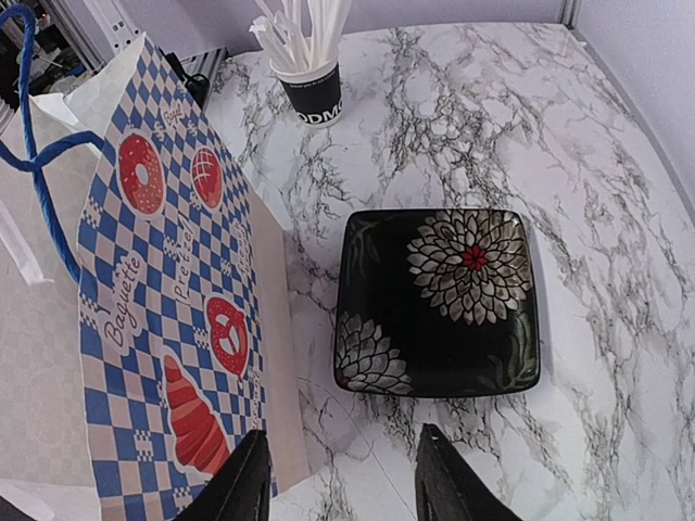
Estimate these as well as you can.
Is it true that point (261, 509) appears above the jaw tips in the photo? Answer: no
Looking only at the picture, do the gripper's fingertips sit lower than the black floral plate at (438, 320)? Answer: yes
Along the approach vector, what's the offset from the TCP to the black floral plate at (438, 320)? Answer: 22.8 cm
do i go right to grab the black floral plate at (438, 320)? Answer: yes
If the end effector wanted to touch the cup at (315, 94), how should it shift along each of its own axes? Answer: left 2.8 cm, up 7.9 cm, forward 43.0 cm
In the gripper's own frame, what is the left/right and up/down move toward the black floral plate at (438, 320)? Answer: right 9.7 cm, down 12.1 cm
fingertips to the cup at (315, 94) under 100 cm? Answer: yes
